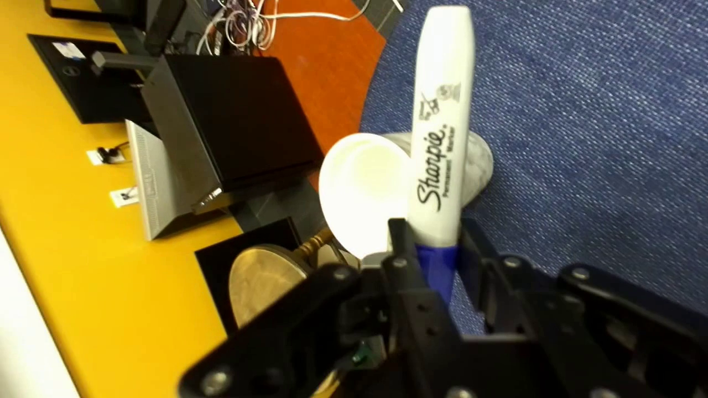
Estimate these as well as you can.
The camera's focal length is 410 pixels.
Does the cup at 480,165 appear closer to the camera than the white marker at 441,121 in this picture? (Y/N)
N
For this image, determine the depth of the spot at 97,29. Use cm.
180.1 cm
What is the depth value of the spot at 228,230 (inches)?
65.0 in
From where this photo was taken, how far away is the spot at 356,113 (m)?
1.275 m
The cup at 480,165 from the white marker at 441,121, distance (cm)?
21.0 cm
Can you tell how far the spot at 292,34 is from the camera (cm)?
135.8 cm
